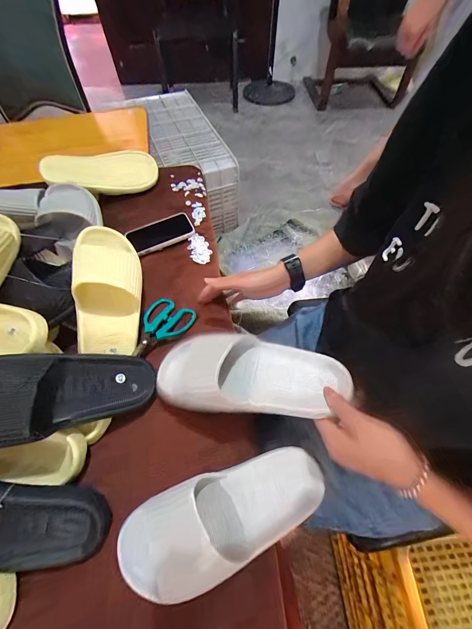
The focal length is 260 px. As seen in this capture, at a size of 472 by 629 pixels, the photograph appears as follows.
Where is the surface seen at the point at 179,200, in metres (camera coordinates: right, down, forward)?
(-0.142, -0.284, 0.652)

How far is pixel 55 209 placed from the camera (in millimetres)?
487

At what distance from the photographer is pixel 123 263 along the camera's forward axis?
460 mm

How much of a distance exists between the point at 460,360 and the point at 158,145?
3.438 ft

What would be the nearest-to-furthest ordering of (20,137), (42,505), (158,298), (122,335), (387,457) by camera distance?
(387,457) → (42,505) → (122,335) → (158,298) → (20,137)

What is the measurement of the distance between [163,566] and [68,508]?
131 millimetres

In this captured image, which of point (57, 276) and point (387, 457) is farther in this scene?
point (57, 276)

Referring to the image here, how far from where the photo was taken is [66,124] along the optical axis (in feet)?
2.893

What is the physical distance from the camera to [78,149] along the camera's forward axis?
3.045 ft

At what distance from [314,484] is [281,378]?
14.3cm

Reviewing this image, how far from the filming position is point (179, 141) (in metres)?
0.936

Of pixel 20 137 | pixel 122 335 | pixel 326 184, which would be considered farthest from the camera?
pixel 326 184

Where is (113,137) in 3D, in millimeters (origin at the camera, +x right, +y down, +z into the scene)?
(-442, -638, 945)

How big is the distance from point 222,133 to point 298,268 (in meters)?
1.809

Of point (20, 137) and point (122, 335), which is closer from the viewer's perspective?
point (122, 335)

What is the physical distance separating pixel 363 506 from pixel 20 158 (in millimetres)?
1290

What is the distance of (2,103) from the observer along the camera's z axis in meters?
0.970

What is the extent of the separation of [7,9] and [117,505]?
1.103 m

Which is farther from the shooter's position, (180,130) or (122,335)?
(180,130)

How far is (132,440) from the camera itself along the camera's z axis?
44.2 cm

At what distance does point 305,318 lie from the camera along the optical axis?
0.471 meters

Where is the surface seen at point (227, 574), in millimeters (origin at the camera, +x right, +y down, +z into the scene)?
(-10, 298, 301)

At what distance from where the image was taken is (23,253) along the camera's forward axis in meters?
0.440
